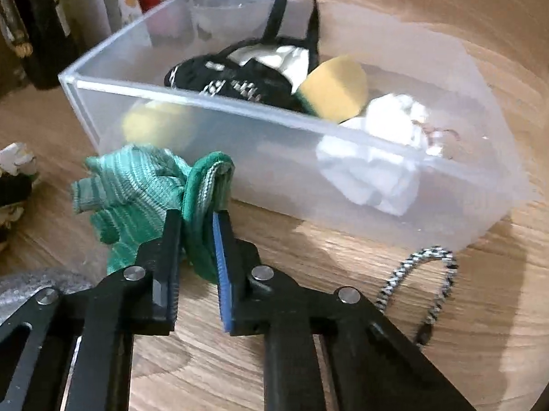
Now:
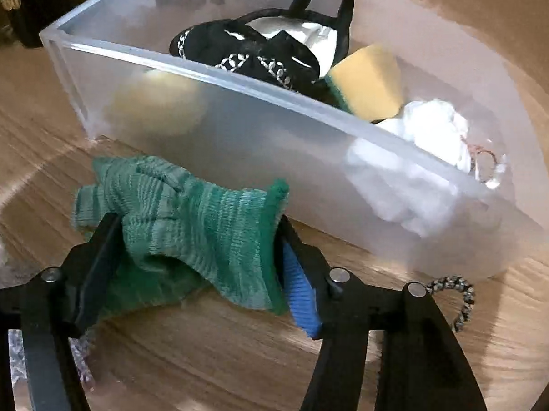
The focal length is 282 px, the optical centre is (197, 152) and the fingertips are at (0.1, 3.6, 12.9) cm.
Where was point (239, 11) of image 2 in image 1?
[223, 44]
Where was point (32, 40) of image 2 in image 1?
[46, 82]
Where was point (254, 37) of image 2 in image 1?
[230, 65]
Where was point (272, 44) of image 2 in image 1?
[245, 70]
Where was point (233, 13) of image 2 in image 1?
[217, 47]
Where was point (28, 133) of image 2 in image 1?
[48, 161]
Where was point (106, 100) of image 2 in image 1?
[114, 129]
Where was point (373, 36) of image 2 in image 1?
[343, 48]
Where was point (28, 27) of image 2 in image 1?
[42, 70]
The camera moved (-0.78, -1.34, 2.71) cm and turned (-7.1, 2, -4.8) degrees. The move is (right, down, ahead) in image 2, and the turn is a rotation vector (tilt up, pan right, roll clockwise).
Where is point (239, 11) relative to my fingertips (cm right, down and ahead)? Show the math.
Match in image 1: (223, 44)
Lens distortion: too large to triangulate
Depth ≈ 21.0 cm
Right of the camera ≈ 3.4 cm
Down from the camera ≈ -11.6 cm
From the fingertips = (right, down, depth) − fingertips = (3.4, -11.6, 21.0) − (0.1, 3.6, 12.9) = (3.3, -15.2, 8.1) cm
Would the fingertips close on that exact spot? no
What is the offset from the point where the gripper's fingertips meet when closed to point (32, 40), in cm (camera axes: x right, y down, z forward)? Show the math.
Match in image 1: (46, 82)
Lens distortion: too large to triangulate
Depth ≈ 21.8 cm
Right of the camera ≈ -15.6 cm
Down from the camera ≈ -10.7 cm
From the fingertips = (right, down, depth) − fingertips = (-15.6, -10.7, 21.8) − (0.1, 3.6, 12.9) = (-15.7, -14.3, 8.9) cm
Would the fingertips close on that exact spot? no
